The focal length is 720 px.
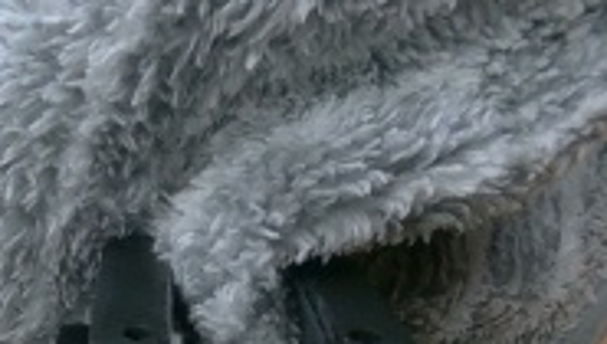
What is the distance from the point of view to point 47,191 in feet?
0.291

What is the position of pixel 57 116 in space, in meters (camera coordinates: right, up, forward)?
(-0.031, 0.007, 0.088)

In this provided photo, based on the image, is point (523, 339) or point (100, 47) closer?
point (100, 47)

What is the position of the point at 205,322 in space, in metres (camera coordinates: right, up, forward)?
(-0.012, -0.019, 0.087)

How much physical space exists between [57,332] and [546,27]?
0.232ft

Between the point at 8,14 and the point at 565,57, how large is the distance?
67 millimetres

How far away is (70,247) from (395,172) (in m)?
0.042

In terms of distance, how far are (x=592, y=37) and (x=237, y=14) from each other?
0.134ft

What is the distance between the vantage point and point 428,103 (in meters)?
0.091

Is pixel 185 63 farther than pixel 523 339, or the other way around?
pixel 523 339

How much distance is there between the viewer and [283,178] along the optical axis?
90mm

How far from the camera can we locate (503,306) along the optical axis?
10.4 cm

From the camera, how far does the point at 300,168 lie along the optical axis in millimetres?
90

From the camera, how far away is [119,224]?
0.306ft

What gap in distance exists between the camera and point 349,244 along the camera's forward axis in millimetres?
91

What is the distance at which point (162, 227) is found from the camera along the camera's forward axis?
0.092 metres
